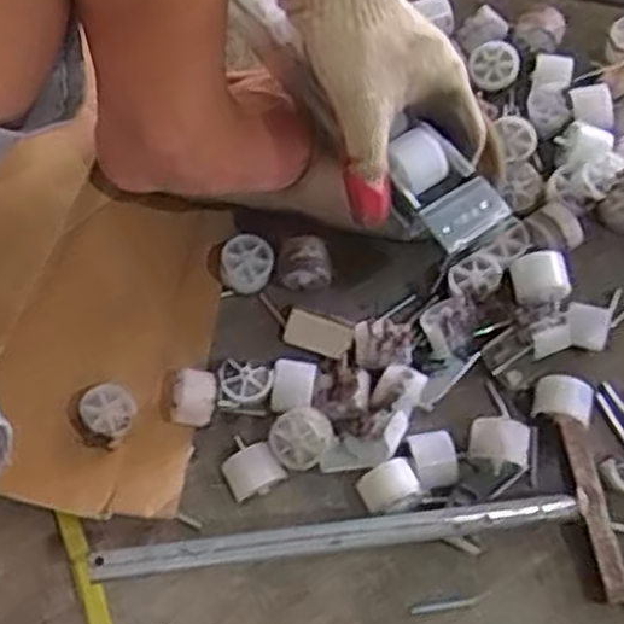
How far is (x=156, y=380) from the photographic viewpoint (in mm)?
585

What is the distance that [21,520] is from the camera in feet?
1.833

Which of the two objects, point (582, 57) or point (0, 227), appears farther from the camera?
point (582, 57)

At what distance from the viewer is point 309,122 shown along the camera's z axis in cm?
56.8

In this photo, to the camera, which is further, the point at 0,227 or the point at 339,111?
the point at 0,227

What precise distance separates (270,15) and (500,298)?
244mm

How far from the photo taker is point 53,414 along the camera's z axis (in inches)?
22.61

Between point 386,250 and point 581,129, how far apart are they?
0.531 ft

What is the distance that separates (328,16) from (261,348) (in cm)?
23.2

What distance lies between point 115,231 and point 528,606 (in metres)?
0.350

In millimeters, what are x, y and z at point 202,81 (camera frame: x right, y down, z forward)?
(-64, -134, 516)

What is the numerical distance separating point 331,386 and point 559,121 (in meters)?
0.263

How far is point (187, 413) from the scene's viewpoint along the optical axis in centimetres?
55.8

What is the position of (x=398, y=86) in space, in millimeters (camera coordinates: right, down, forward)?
(47, -123, 491)

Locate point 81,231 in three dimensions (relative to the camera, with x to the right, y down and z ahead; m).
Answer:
(-0.158, -0.055, 0.608)

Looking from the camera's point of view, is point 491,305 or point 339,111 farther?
point 491,305

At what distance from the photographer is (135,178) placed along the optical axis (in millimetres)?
581

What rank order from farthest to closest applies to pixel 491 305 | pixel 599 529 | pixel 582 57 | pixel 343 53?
pixel 582 57 > pixel 491 305 > pixel 599 529 > pixel 343 53

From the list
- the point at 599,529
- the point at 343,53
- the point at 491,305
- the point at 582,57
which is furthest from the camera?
the point at 582,57

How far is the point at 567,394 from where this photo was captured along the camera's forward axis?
0.579 metres

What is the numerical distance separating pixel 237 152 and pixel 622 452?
0.979 feet

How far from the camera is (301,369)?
57.9 cm

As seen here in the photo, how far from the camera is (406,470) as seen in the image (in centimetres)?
55.1
